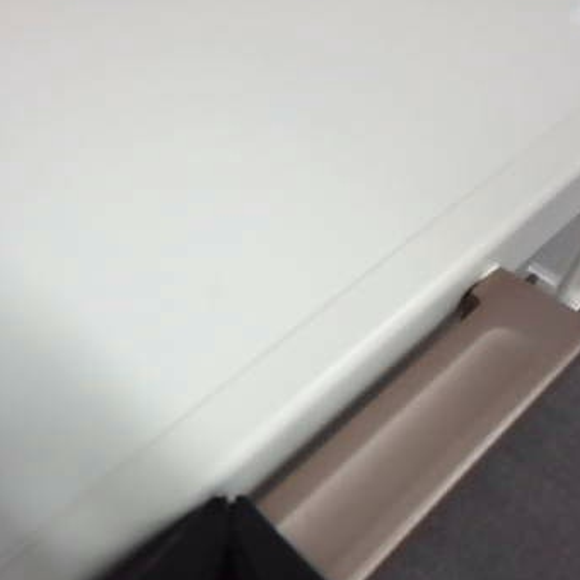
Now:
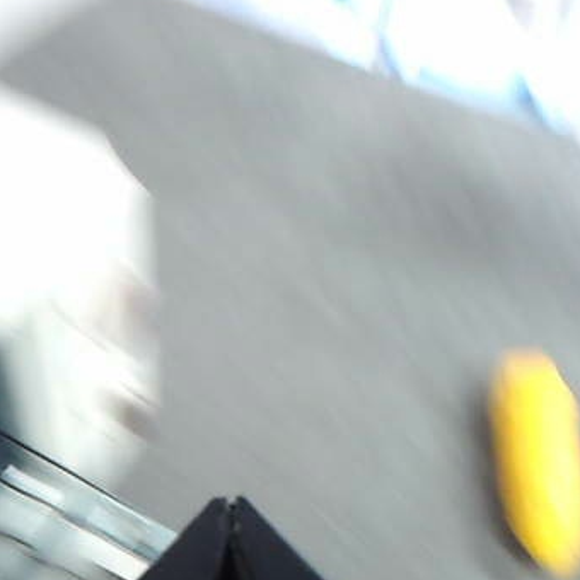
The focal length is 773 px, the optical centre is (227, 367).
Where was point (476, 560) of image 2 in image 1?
out of view
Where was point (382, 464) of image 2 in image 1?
out of view
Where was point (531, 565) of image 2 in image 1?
out of view
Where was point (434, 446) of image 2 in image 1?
out of view
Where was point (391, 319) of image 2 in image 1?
out of view
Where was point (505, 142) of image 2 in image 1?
out of view
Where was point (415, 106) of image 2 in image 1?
out of view
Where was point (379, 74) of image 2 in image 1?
out of view
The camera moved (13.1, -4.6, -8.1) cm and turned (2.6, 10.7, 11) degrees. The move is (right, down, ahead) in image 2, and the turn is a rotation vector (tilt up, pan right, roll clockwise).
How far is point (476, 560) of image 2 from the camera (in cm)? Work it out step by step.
Match in image 1: out of view, so can't triangulate
Estimated depth ≈ 46.7 cm
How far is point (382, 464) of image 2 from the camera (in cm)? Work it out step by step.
Match in image 1: out of view, so can't triangulate
Estimated depth ≈ 50.7 cm
